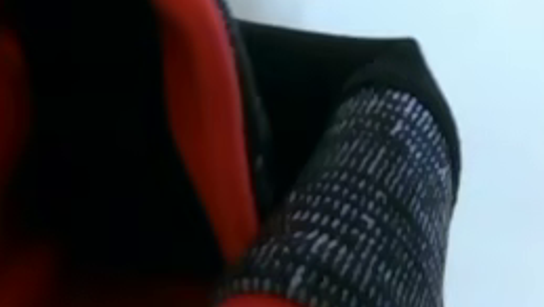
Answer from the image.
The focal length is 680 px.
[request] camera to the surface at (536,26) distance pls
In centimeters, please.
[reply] approximately 15.3 centimeters
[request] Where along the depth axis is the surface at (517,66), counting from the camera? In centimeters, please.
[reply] approximately 16.0 centimeters
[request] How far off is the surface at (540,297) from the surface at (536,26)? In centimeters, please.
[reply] approximately 8.7 centimeters
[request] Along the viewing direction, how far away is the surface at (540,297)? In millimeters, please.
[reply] approximately 195 millimeters
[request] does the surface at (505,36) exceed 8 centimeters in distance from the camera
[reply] yes
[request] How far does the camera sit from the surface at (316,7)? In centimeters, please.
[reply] approximately 17.5 centimeters
